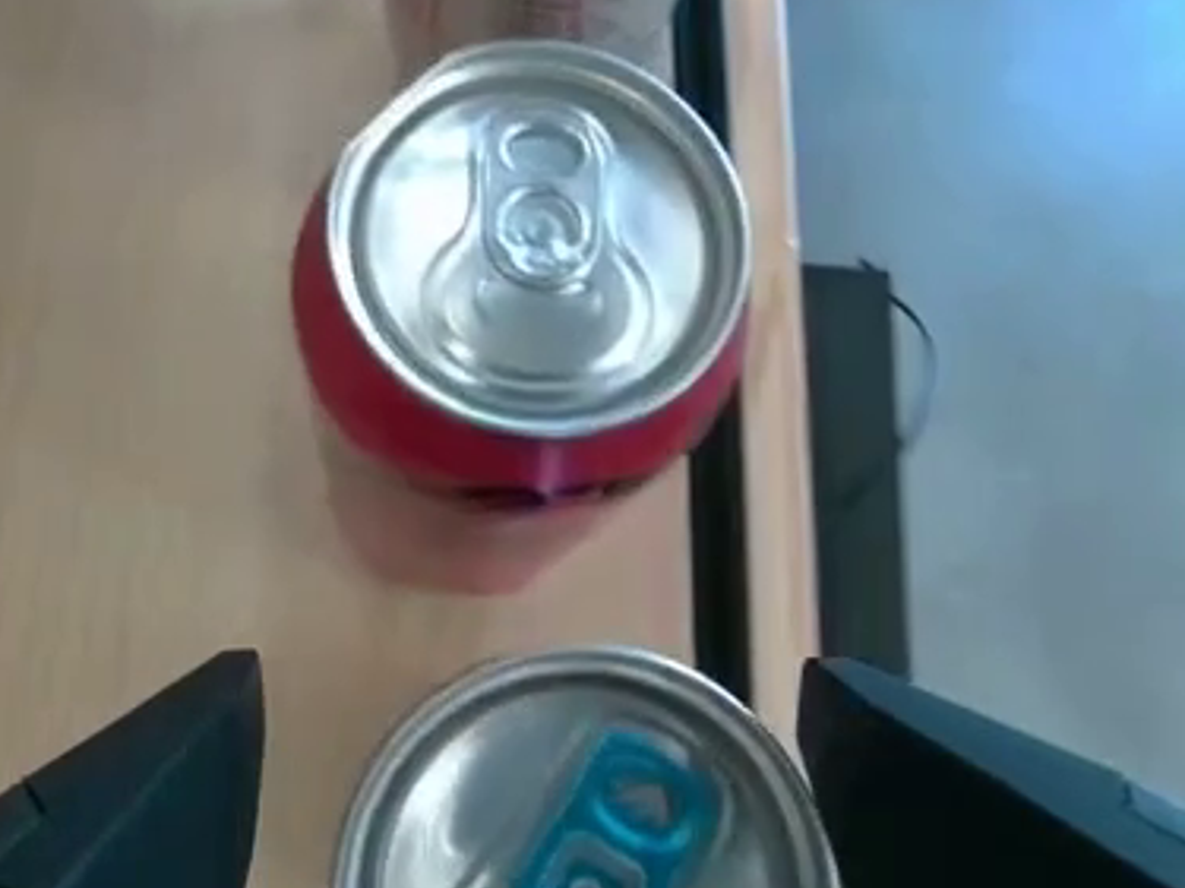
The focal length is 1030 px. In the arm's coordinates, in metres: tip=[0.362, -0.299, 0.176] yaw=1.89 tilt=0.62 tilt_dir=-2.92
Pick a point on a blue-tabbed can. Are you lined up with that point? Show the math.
Blue-tabbed can: at (583, 876)
Going straight down, the gripper lands at: (555, 696)
Gap right in the image ≈ 0.004 m
Gap up in the image ≈ -0.018 m
Image right, in the arm's axes = (cos(yaw), sin(yaw)) = (cos(1.89), sin(1.89)) = (-0.314, 0.949)
Image up, in the arm's axes = (-sin(yaw), cos(yaw)) = (-0.949, -0.314)
Move = gap right × image right + gap up × image up = 0.004 × (-0.314, 0.949) + (-0.018) × (-0.949, -0.314) = (0.016, 0.009) m
New position = tip + move = (0.362, -0.299) + (0.016, 0.009) = (0.378, -0.290) m
Length of the move = √(0.016² + 0.009²) = 0.018 m
Lined up (within 0.02 m)? 0.018 < 0.02, so yes
